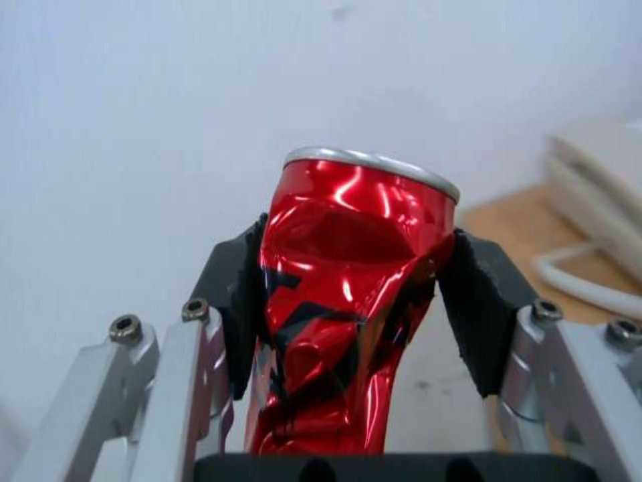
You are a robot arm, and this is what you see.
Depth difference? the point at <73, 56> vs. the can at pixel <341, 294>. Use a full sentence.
Seen from the camera, the point at <73, 56> lies further off than the can at pixel <341, 294> by about 43.7 centimeters.

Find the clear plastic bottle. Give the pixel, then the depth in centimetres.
There isn't a clear plastic bottle in this view.

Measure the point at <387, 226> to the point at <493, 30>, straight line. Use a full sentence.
The point at <387, 226> and the point at <493, 30> are 47.6 centimeters apart.

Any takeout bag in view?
no

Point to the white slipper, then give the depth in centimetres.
I can't answer that: there isn't a white slipper in the photo.

